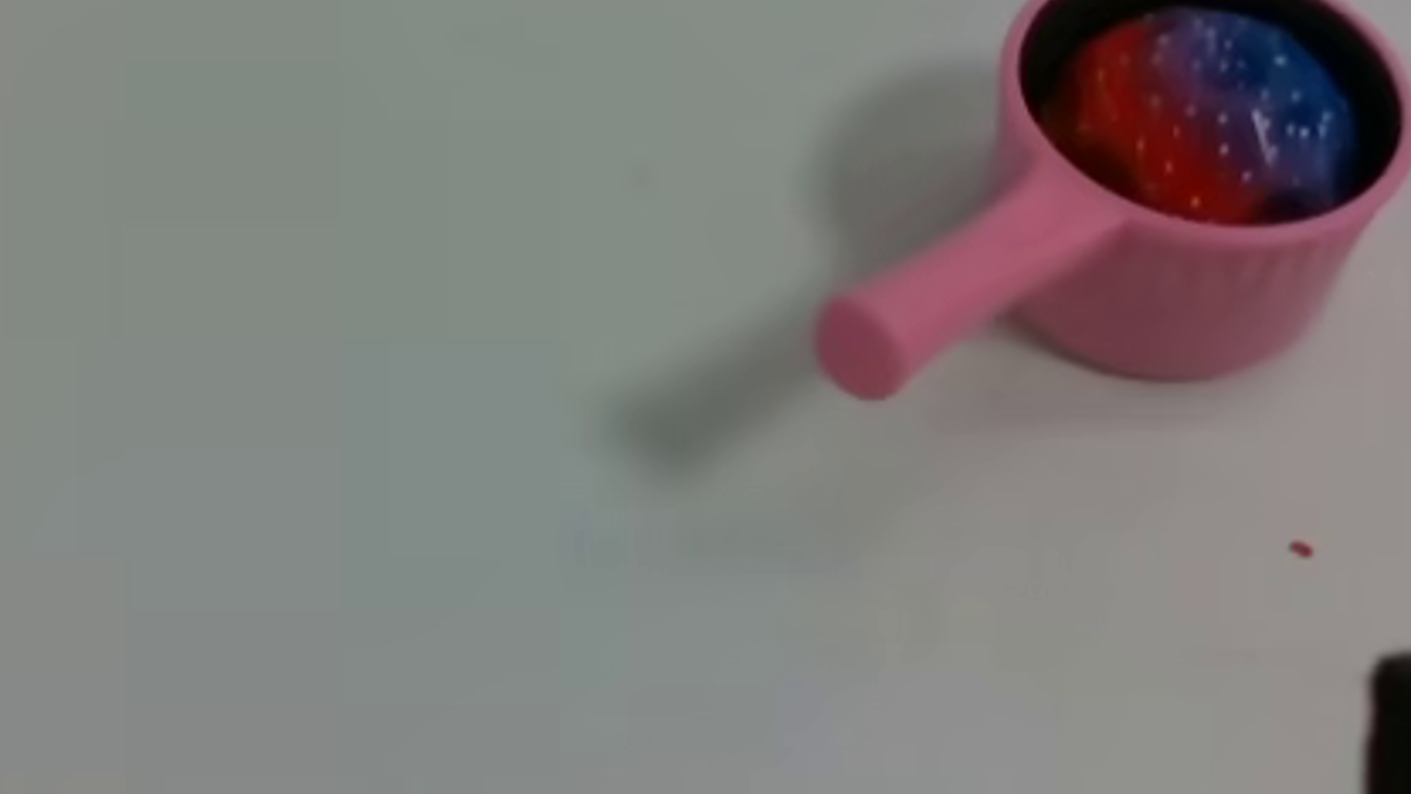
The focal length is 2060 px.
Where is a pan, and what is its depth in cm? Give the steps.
Location: (1171, 300)
Endpoints: (998, 131), (1299, 334)
Size in the image = √((1299 - 998)² + (334 - 131)²) = 363 px
True size ≈ 8.1 cm
Distance from the camera = focal length × true size / size in the image = 2060 × 8.1 / 363 = 46.0 cm
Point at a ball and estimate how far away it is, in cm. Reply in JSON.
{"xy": [1215, 113], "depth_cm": 44.3}
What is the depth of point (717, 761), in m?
0.401
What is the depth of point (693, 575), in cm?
42.8
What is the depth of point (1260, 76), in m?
0.448
